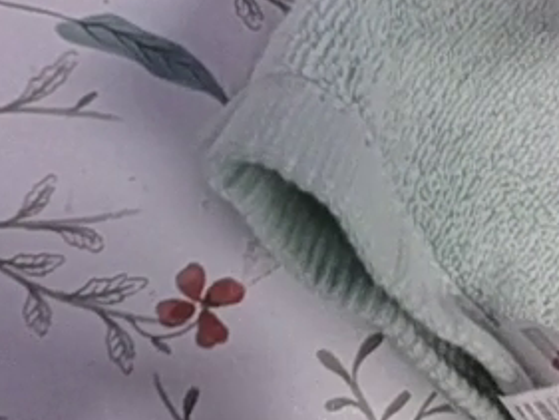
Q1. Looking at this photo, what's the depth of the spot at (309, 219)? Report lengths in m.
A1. The distance between the lens and the spot at (309, 219) is 0.114 metres.

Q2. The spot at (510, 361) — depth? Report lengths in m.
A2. The distance between the lens and the spot at (510, 361) is 0.107 metres.

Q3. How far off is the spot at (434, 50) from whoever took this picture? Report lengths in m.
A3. The z-distance from the camera to the spot at (434, 50) is 0.121 metres.

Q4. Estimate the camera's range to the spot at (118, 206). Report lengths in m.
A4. The distance between the camera and the spot at (118, 206) comes out to 0.117 metres.

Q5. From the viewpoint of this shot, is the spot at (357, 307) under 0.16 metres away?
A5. Yes

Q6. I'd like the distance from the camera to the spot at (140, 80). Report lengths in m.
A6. Judging by eye, the spot at (140, 80) is 0.119 metres from the camera.

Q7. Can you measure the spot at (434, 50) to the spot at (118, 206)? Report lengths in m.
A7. The distance of the spot at (434, 50) from the spot at (118, 206) is about 0.064 metres.

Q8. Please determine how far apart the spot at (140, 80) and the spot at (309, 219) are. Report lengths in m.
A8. A string stretched from the spot at (140, 80) to the spot at (309, 219) would measure 0.039 metres.

